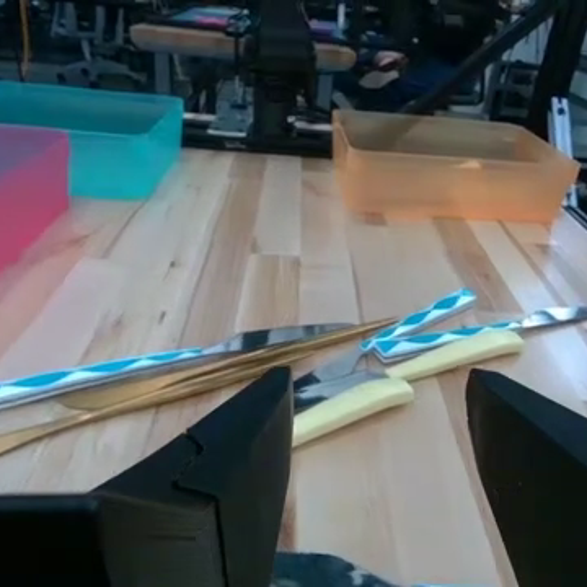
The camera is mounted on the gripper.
### How deep is the yellow handle at [486, 344] relative to the fingertips, in the gripper's pointing direction?
[A] 46 cm [B] 22 cm
B

### Am I closer to the blade at [548, 317] or to the pale yellow-handled knife at [361, 393]?
[A] the blade [B] the pale yellow-handled knife
B

### Project the fingertip-to-teal-and-white striped handle at [459, 300] vector onto the approach axis: how long is it?
[A] 28 cm [B] 43 cm
A

### For the next grasp on the teal-and-white striped handle at [459, 300], shift left or shift right?
[A] left [B] right
B

### Is the yellow handle at [486, 344] on the gripper's right or left side?
[A] left [B] right
B

